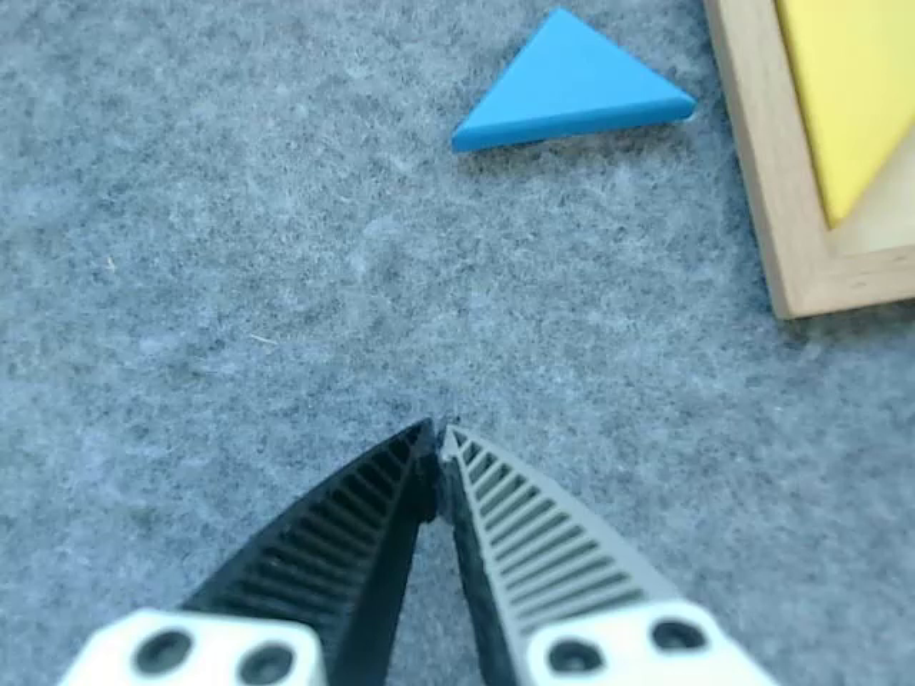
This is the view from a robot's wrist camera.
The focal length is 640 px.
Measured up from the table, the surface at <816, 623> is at 0.0 cm.
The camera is 13.2 cm above the table.
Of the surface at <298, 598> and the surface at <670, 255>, the surface at <670, 255> is lower.
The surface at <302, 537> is 3.9 cm above the table.
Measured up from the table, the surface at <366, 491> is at 2.6 cm.
